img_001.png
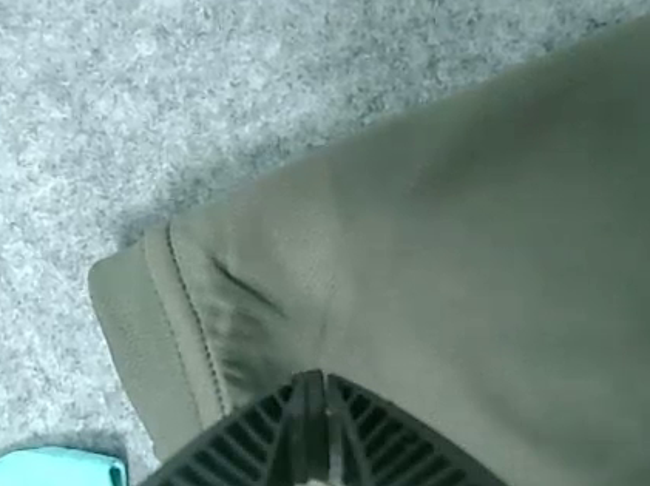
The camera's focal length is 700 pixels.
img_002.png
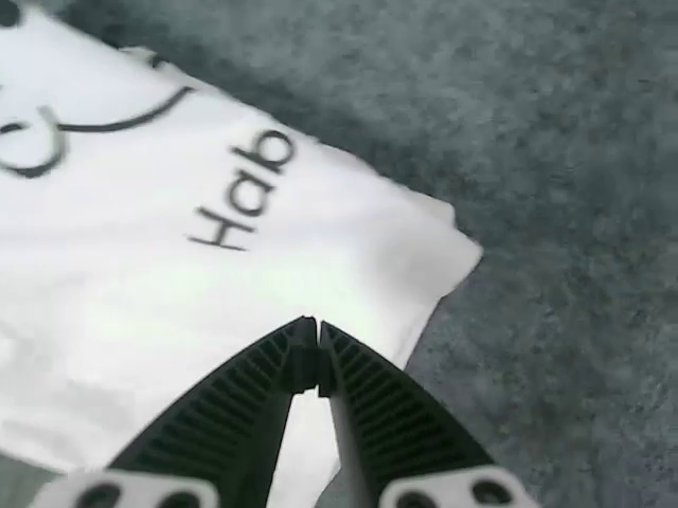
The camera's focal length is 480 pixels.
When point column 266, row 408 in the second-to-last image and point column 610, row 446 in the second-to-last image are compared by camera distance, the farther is point column 610, row 446 in the second-to-last image.
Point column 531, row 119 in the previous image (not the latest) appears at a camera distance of 18.1 centimeters.
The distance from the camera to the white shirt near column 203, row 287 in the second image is 17.9 centimeters.
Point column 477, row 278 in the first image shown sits 19.0 centimeters from the camera.
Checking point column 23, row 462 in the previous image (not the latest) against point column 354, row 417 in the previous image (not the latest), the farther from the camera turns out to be point column 23, row 462 in the previous image (not the latest).
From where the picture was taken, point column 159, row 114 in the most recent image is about 16.5 centimeters away.
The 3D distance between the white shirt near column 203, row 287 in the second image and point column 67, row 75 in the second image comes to 8.4 centimeters.
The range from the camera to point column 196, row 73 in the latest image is 16.6 centimeters.
